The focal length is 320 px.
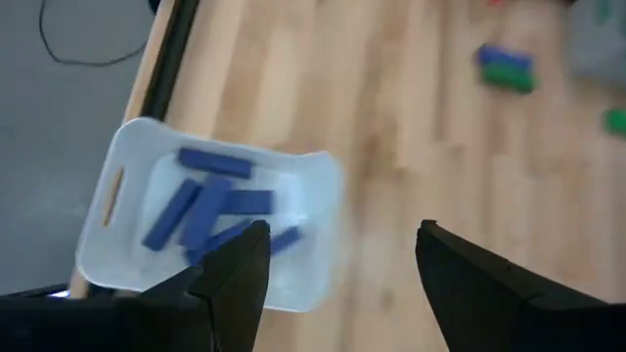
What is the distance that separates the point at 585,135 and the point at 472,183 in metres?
0.198

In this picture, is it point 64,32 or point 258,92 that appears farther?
point 64,32

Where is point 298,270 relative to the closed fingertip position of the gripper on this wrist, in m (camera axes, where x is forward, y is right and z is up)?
(0.219, -0.028, -0.076)

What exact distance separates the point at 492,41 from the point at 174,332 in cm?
53.2

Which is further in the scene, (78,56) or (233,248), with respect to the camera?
(78,56)

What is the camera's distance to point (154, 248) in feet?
0.962

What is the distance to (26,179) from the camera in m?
1.078

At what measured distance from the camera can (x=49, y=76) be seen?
45.62 inches

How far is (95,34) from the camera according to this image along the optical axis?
1.218 meters

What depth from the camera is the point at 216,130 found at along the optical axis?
0.355 meters

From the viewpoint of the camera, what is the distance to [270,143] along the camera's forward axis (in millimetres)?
363

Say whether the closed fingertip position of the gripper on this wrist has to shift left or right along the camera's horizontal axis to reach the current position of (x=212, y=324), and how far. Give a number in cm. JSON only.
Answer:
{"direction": "left", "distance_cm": 3.0}

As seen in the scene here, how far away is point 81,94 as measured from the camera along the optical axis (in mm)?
1166

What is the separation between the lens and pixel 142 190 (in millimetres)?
304

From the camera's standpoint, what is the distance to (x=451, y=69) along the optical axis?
425 millimetres

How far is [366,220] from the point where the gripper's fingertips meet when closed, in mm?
259

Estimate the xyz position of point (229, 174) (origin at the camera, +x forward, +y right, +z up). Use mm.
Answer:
(329, -90, 5)

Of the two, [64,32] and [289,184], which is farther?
[64,32]

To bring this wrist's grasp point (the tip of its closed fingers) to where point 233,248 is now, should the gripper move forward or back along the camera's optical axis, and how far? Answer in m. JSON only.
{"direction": "back", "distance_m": 0.028}

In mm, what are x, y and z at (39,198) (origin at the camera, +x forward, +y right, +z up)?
(1073, -946, -65)

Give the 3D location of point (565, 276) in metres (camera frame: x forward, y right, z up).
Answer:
(0.389, 0.310, -0.121)

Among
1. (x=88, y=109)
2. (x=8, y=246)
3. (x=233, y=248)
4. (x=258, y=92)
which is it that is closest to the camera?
(x=233, y=248)

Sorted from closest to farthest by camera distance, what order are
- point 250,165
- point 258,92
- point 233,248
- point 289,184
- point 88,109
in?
1. point 233,248
2. point 250,165
3. point 289,184
4. point 258,92
5. point 88,109

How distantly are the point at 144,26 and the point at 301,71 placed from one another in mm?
1202

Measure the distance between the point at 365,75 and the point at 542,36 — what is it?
29.1cm

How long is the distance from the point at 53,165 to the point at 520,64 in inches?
54.42
